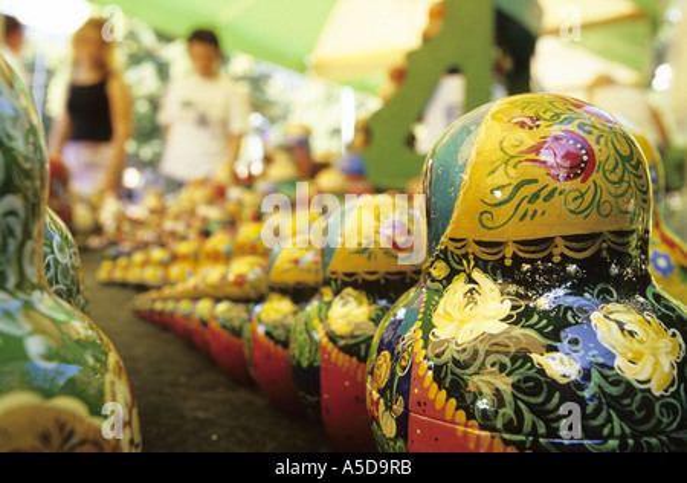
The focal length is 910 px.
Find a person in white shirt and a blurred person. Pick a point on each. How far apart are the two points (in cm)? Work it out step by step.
Person in white shirt: pixel (202, 116), depth ≈ 473.7 cm
Blurred person: pixel (93, 116), depth ≈ 450.5 cm
Difference across the image ≈ 50.0 cm
Depth difference = 473.7 - 450.5 = 23.2 cm
Straight-line distance = √(difference across the image² + depth difference²) = √(50.0² + 23.2²) = 55.1 cm
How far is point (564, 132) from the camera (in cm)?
126.1
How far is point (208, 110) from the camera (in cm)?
472.3
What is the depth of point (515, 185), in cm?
125.4
